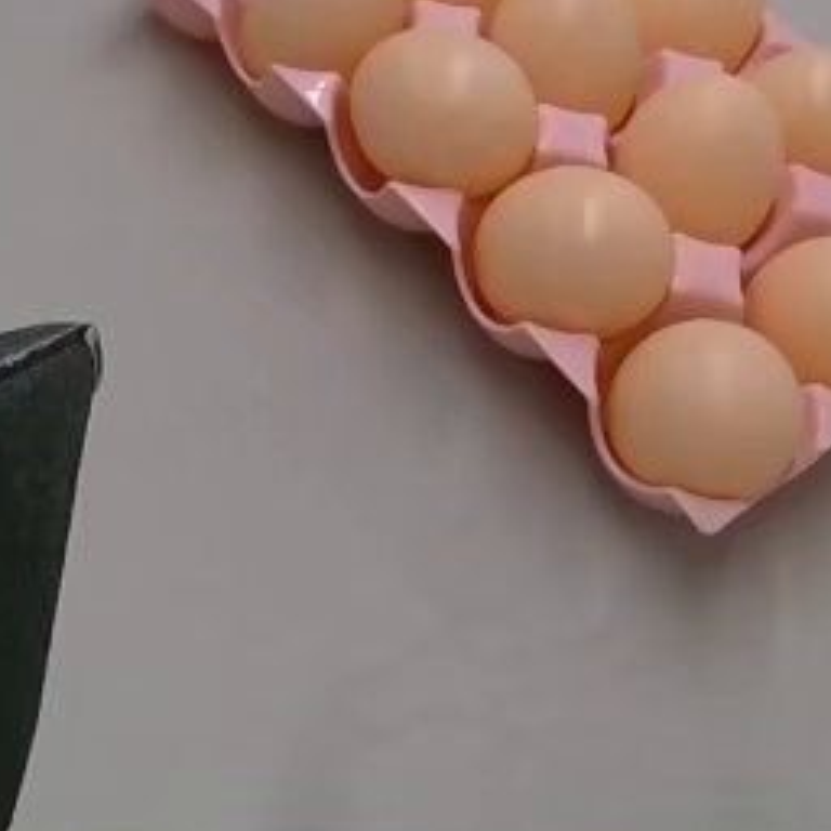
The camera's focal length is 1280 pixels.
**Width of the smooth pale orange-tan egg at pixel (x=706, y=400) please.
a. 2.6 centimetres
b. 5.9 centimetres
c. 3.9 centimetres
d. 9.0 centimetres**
c

